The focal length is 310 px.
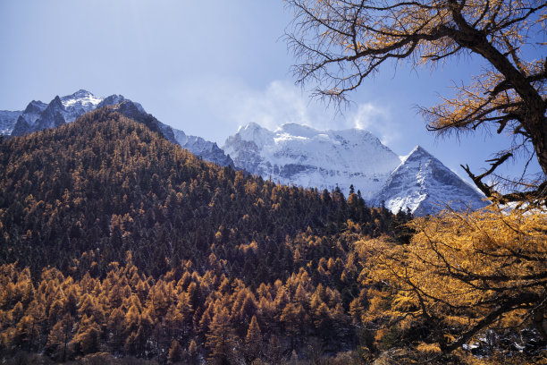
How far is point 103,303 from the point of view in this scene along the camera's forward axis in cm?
7106

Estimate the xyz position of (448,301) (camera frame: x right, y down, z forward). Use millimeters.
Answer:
(2076, 1417, 3678)

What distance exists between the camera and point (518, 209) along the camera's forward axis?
3168mm

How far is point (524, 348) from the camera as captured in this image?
9.02 m

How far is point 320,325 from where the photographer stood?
196 ft

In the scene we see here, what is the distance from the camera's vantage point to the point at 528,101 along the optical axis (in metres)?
3.51

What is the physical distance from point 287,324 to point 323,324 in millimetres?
7422

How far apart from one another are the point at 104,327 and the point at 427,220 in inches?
3061

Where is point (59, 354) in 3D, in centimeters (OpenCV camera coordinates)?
(-3956, 3180, 5722)

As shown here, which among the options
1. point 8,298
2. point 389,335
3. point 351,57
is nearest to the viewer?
point 351,57

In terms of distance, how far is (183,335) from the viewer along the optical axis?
64062 millimetres

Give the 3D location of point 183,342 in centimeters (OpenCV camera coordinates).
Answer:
(-1836, 3261, 6328)

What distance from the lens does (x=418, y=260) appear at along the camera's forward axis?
11.5ft

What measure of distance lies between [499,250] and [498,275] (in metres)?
0.29

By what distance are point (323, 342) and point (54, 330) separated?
169 ft

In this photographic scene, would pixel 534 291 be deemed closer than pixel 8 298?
Yes

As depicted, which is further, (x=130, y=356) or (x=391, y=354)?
(x=130, y=356)

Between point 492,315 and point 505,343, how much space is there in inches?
476

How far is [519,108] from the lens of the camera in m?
4.15

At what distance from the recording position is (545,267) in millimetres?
3102

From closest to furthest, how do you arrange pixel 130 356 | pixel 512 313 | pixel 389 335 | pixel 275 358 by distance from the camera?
1. pixel 512 313
2. pixel 389 335
3. pixel 275 358
4. pixel 130 356

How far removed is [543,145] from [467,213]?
1.09 metres

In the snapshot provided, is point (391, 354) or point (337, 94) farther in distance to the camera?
point (391, 354)
